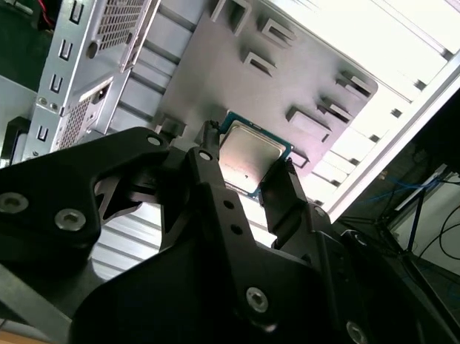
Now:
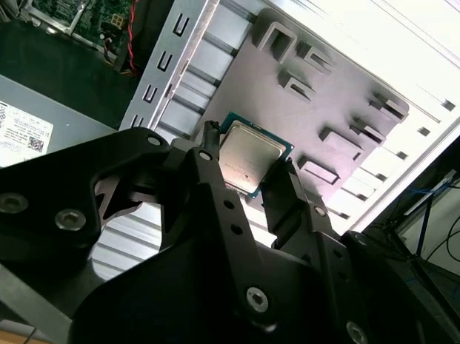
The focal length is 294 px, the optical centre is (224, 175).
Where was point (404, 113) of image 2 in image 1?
[371, 91]
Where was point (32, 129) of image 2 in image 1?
out of view
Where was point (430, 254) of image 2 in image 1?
[423, 250]
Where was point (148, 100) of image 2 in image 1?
[65, 57]
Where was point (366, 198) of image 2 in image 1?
[339, 184]
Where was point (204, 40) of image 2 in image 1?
[159, 13]
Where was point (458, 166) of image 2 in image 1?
[449, 161]
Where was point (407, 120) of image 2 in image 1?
[374, 98]
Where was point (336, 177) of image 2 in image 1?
[306, 160]
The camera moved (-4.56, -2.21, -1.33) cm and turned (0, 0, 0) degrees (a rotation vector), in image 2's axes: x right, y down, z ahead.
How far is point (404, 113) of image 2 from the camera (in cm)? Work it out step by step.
Match in image 1: (371, 91)
Lens distortion: small
Corrected for the turn = (371, 91) rotated by (0, 0, 0) degrees = (371, 91)
Disparity in x = 371 - 404 = -33 px
Pixels from centre = 371 - 224 = 147 px
Depth = (focal length · move right - pixels from centre · move ahead) / disparity = (294 · (-4.56) - 147 · (-1.33)) / (-33) = (-1340.64 - (-195.51)) / (-33) = -1145.13 / (-33) = 34.7 cm
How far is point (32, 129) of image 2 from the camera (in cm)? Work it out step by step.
Match in image 1: out of view, so can't triangulate
Estimated depth ≈ 20.8 cm
